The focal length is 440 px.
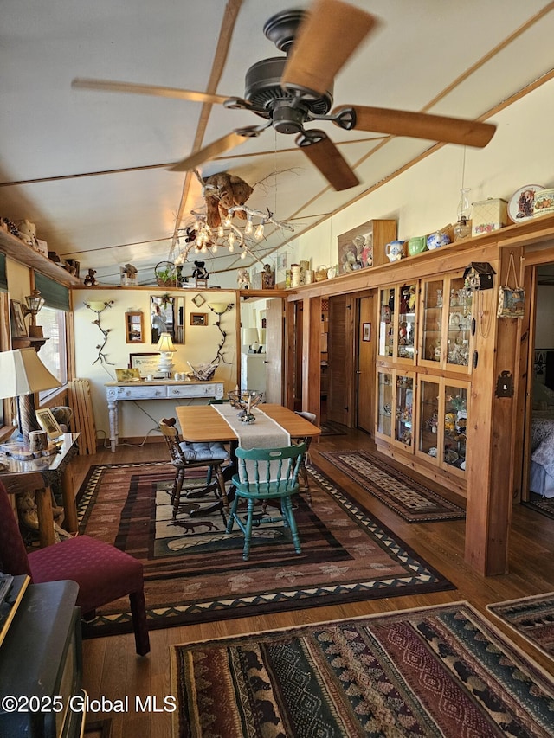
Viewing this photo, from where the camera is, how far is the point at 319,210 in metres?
5.33

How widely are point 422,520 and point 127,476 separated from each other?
2955 mm

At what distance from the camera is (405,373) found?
484 cm

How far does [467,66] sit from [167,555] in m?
3.47

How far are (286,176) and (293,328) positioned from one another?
3134 mm

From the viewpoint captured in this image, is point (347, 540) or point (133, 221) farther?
point (133, 221)

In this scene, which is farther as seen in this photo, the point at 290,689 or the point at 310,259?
the point at 310,259

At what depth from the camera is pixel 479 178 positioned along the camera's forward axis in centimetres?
313

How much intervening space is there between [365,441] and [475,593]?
3.51 meters

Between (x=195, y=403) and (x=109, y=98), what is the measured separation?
175 inches

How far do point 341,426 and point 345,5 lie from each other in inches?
241

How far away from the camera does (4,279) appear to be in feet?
10.6

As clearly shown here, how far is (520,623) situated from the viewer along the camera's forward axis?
229 centimetres

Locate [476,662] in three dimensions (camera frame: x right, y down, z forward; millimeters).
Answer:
(918, 1350, 2018)

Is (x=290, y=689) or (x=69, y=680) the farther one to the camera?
(x=290, y=689)

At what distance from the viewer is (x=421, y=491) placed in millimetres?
4152

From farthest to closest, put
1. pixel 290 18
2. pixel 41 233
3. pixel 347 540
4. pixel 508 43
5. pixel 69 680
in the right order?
1. pixel 41 233
2. pixel 347 540
3. pixel 508 43
4. pixel 290 18
5. pixel 69 680

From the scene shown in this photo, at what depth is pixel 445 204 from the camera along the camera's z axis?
3529mm

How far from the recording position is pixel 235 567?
2.83 metres

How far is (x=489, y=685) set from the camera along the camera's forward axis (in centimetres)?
189

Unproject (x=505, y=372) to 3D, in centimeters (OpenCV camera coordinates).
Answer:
(137, 2, 263)

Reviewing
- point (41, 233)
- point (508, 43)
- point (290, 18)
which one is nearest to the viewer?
point (290, 18)

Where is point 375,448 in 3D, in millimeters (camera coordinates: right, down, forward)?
(1267, 1027, 5656)
